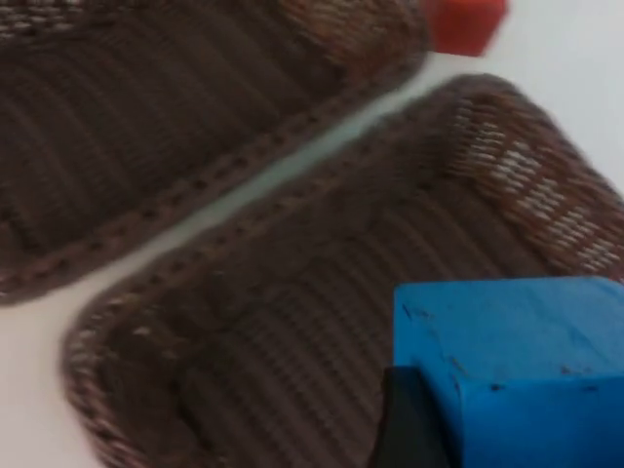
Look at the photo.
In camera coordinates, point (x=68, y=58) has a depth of 36 cm.
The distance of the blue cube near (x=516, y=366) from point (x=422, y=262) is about 26 cm.
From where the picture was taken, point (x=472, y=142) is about 36 cm away.
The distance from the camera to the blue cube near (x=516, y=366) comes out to 9 cm.
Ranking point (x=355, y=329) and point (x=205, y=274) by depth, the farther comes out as point (x=355, y=329).
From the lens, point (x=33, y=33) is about 36 cm away.
